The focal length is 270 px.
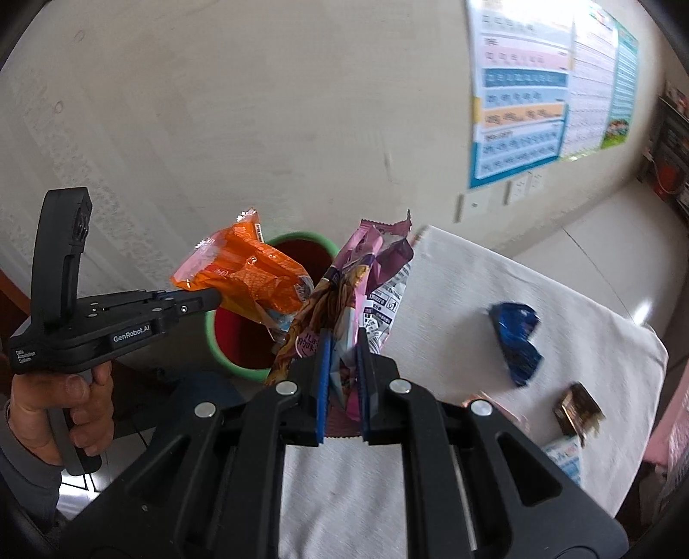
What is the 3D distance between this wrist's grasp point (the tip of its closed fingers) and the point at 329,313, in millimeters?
17

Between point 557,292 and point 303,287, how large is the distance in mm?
364

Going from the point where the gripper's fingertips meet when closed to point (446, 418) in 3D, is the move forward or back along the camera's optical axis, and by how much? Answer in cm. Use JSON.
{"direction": "back", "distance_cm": 6.5}

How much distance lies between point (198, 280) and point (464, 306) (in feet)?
1.047

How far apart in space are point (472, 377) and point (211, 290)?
0.979 ft

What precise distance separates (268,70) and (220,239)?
0.234 meters

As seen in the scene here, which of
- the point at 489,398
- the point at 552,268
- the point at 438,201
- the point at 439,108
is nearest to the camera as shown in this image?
the point at 489,398

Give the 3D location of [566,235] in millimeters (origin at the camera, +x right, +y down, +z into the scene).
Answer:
(956, -145, 827)

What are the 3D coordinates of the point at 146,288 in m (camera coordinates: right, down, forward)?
(-0.416, 0.041, 0.451)

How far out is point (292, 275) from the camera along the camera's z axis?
0.206 meters

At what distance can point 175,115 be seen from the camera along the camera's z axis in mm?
260

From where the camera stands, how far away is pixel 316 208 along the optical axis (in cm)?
46.1

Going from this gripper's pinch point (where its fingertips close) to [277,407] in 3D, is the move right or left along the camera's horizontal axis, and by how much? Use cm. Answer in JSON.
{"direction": "left", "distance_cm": 1.9}

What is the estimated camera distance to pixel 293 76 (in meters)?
0.281

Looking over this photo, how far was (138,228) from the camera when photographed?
13.94 inches

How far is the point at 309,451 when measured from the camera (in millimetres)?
262

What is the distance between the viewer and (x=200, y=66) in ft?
0.737

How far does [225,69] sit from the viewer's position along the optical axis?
0.242 meters

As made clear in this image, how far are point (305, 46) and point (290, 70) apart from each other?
4.0 centimetres

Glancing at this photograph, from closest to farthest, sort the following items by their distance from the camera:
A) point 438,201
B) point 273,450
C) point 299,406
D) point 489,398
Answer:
point 273,450 < point 299,406 < point 489,398 < point 438,201

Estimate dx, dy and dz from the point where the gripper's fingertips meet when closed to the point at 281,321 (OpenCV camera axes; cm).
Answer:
(-5.0, 0.6, 7.8)

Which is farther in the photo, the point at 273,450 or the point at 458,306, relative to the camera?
the point at 458,306

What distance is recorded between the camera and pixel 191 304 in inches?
7.00

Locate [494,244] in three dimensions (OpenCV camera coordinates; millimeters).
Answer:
(495, -82, 760)

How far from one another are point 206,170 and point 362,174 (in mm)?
258

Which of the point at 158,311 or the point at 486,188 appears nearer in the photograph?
the point at 158,311

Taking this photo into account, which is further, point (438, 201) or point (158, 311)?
point (438, 201)
